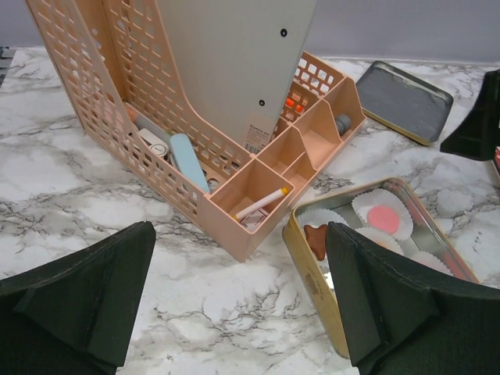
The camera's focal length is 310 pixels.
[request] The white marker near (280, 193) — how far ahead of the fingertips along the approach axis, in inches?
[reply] Roughly 5.9 inches.
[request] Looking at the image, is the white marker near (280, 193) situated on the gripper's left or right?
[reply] Right.
